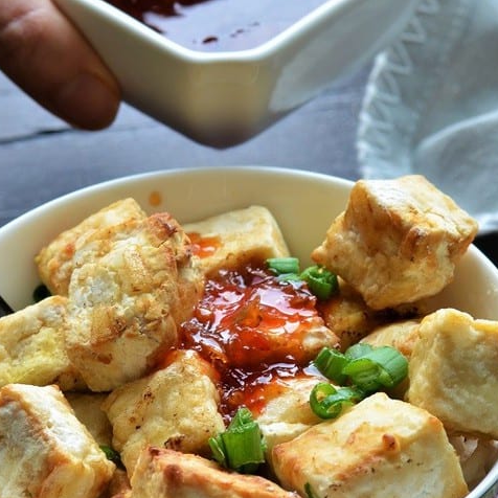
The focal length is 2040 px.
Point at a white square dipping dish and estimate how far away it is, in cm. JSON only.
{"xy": [283, 58], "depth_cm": 48.9}
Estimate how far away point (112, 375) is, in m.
0.423
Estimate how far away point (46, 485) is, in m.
0.399
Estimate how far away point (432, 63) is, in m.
0.568
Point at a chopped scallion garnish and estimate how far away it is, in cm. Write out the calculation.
Position in the image: (355, 376)
Endpoints: (310, 397), (402, 354)
Size in pixels = sqrt((402 - 310)**2 + (397 - 354)**2) = 102 px
Real size ~ 2.1 cm
Distance = focal length * real size / size in pixels = 2040 * 2.1 / 102 = 42.0 cm
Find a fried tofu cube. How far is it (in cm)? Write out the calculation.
Position in the image: (370, 474)
Endpoints: (289, 489), (456, 455)
Size in pixels = sqrt((456 - 289)**2 + (489 - 455)**2) = 170 px
Real size ~ 3.3 cm
Distance = focal length * real size / size in pixels = 2040 * 3.3 / 170 = 39.6 cm
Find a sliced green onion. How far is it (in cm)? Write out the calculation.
Position in the image: (240, 444)
Endpoints: (234, 469), (246, 407)
Size in pixels = sqrt((246 - 234)**2 + (469 - 407)**2) = 63 px
Real size ~ 1.3 cm
Distance = focal length * real size / size in pixels = 2040 * 1.3 / 63 = 42.1 cm
